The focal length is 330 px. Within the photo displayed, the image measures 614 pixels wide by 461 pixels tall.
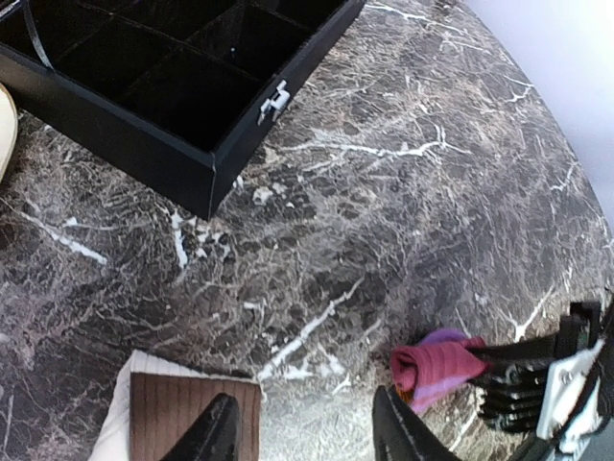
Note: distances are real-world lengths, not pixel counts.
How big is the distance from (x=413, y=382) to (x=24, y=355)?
0.863 feet

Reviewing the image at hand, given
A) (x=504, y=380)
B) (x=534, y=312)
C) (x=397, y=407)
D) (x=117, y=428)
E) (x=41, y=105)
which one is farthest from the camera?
(x=534, y=312)

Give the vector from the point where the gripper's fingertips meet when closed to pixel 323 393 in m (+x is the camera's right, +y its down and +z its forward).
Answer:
(0.015, 0.060, 0.119)

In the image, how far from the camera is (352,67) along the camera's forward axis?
12.84 inches

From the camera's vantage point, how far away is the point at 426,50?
0.393 metres

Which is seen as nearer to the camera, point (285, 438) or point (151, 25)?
point (285, 438)

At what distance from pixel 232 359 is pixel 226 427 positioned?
0.132 meters

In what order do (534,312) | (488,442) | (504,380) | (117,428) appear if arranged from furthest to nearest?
1. (534,312)
2. (488,442)
3. (117,428)
4. (504,380)

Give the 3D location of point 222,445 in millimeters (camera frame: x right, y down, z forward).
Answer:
(-20, 54, 70)

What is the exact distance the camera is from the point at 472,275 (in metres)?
0.281

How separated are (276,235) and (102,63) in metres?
0.200

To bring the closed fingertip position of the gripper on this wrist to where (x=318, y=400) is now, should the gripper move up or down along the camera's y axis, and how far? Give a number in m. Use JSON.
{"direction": "down", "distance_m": 0.064}

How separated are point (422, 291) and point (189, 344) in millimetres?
186

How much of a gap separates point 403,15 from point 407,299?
42.3 cm

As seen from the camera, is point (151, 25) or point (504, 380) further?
point (151, 25)

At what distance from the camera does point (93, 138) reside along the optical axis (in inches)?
7.49

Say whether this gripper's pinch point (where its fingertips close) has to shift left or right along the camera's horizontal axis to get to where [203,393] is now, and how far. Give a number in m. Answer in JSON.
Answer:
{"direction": "left", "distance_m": 0.058}

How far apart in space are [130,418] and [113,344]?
5.1 centimetres

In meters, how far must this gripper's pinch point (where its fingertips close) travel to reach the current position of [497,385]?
0.095

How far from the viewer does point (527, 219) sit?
339mm

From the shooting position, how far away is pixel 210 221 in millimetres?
227

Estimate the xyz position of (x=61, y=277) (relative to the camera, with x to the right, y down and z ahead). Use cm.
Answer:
(-16.1, 3.1, 18.2)

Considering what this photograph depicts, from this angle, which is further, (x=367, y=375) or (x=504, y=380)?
(x=367, y=375)

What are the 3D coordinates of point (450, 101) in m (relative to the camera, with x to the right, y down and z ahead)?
(0.190, -0.164, 0.364)

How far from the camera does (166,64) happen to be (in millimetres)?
200

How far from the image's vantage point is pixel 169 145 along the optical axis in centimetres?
15.5

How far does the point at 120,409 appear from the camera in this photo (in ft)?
0.509
